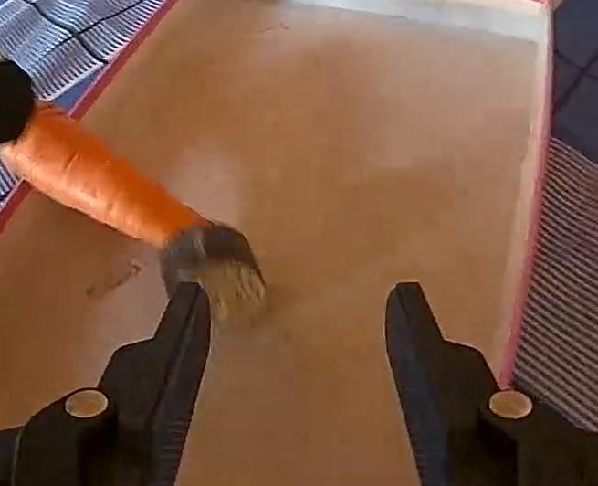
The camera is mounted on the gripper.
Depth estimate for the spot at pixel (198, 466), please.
Approx. 17 centimeters
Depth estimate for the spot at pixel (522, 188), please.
Approx. 20 centimeters
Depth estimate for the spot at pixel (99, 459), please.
Approx. 7 centimeters
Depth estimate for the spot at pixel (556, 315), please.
Approx. 18 centimeters
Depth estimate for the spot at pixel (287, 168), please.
Approx. 23 centimeters
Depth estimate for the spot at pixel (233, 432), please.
Approx. 18 centimeters
